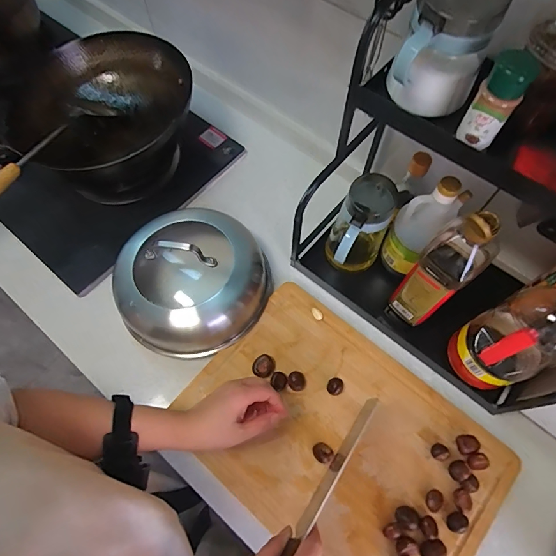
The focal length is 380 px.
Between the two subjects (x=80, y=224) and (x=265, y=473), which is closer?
(x=265, y=473)

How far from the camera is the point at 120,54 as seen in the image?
2.228ft

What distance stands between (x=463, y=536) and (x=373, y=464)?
5.51 inches

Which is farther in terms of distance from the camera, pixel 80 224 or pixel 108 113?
pixel 80 224

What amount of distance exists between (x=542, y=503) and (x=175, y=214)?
0.686 m

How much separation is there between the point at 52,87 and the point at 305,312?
62.6cm

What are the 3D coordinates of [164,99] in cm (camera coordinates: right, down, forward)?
(-20.1, -31.5, 67.4)

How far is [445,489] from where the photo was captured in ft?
1.682

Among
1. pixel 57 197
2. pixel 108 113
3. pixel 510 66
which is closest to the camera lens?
pixel 510 66

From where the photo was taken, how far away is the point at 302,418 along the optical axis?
1.827ft

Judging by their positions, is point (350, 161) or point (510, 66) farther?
point (350, 161)

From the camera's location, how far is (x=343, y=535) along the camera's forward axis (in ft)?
1.604

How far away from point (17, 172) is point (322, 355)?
525 millimetres

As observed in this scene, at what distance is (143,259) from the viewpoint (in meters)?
0.645

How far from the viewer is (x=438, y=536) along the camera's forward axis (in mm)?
483

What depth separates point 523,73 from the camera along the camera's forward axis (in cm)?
31.8

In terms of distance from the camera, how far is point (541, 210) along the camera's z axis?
0.528 metres

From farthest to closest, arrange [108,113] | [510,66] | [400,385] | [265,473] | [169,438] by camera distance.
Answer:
[108,113]
[400,385]
[265,473]
[169,438]
[510,66]

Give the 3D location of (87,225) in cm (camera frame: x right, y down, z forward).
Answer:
(-41.1, -11.3, 81.6)

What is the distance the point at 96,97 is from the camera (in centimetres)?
70.0

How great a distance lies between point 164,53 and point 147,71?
4.7cm

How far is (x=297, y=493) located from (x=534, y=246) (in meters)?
0.518

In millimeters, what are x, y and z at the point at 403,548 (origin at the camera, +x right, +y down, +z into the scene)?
(158, 339, 469)
